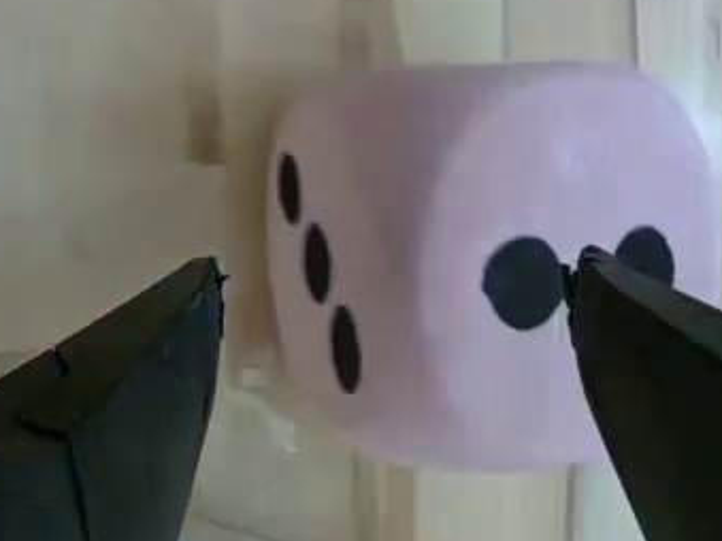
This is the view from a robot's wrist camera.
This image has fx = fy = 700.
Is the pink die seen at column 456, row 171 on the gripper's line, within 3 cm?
Yes
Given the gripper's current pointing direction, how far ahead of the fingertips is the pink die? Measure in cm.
1.5 cm
